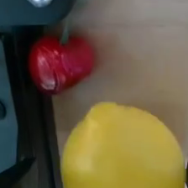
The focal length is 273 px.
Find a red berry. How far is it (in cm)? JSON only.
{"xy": [60, 61], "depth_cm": 9.5}
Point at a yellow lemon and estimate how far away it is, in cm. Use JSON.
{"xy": [122, 169], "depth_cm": 9.1}
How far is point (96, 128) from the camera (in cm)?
9.4
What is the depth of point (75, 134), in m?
0.10
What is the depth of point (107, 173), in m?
0.09
